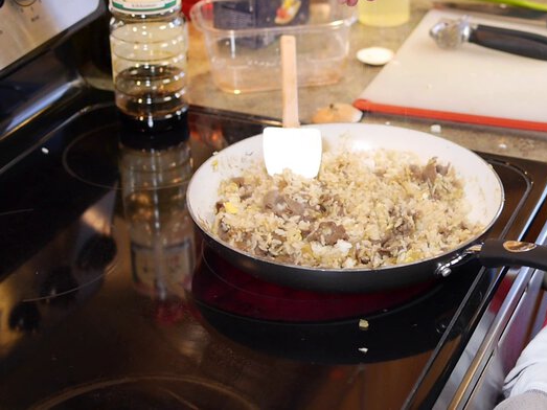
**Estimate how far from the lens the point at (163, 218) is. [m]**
around 1.58 meters

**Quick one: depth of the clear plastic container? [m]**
around 1.87 meters

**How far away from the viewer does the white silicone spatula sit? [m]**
around 1.61 meters

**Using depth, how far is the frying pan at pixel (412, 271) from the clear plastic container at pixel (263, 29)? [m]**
around 0.53 meters

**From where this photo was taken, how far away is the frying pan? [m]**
around 1.44 meters

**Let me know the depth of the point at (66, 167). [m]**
around 1.66 meters

